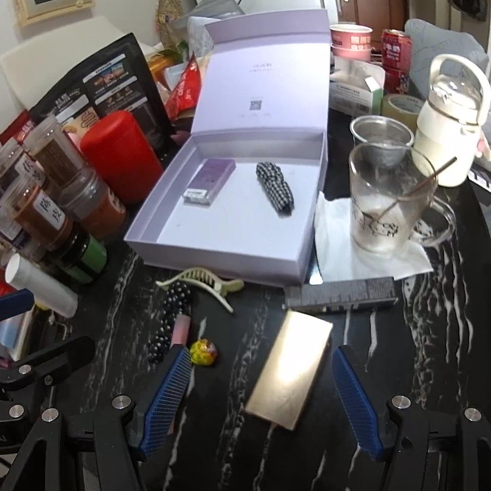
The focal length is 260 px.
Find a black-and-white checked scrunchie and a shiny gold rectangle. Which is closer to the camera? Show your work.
Black-and-white checked scrunchie: pixel (270, 175), depth ≈ 33.2 cm
Shiny gold rectangle: pixel (282, 389), depth ≈ 20.5 cm
Compare the depths: 20.5 < 33.2
Closer to the camera: shiny gold rectangle
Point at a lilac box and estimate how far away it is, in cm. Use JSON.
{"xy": [263, 106], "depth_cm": 34.1}
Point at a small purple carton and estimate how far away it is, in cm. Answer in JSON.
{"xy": [213, 175], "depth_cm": 37.4}
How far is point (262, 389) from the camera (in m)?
0.208
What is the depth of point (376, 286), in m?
0.249
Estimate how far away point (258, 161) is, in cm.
39.2
